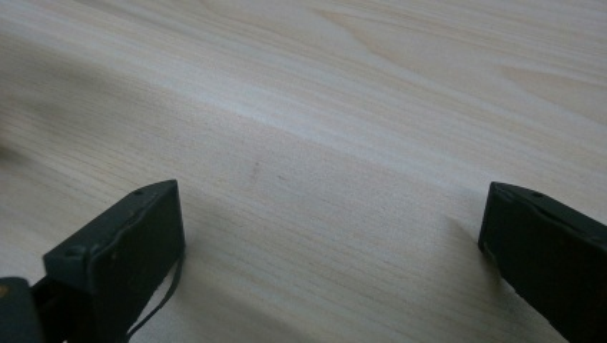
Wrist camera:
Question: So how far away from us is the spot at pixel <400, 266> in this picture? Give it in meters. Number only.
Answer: 0.096

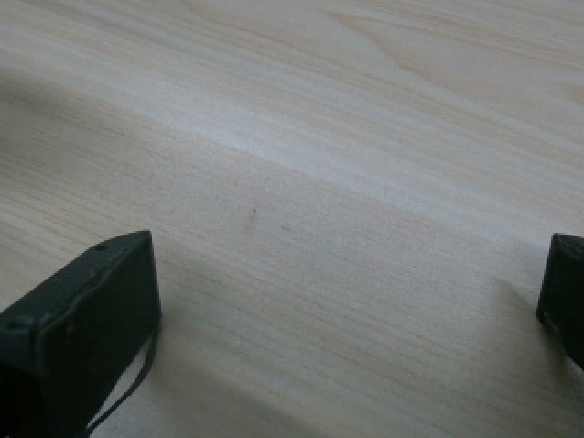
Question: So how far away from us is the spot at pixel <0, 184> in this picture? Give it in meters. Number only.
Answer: 0.120

